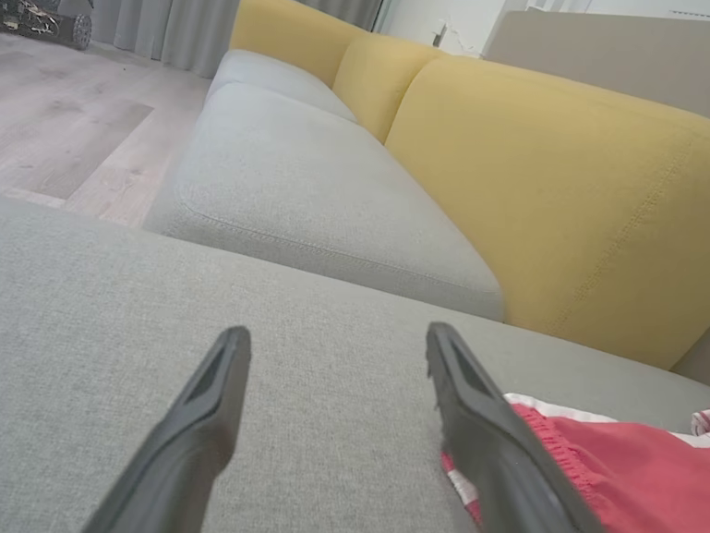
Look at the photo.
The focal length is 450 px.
If you measured from the camera, would the yellow backrest near (576, 178) or point (15, 34) be closer?
the yellow backrest near (576, 178)
If you measured from the camera, would point (637, 10) or point (624, 119) be closer?
point (624, 119)
If you measured from the camera, would point (309, 79) or point (323, 115) be closer?
point (323, 115)
If you measured from the camera, would point (170, 91) or point (620, 124) be closer?
point (620, 124)
Work out how far point (323, 115) is from the yellow backrest near (576, 178). Use meters.
0.84 m
I'm wondering how far point (624, 119) is from point (620, 124). Use meters.
0.01 m
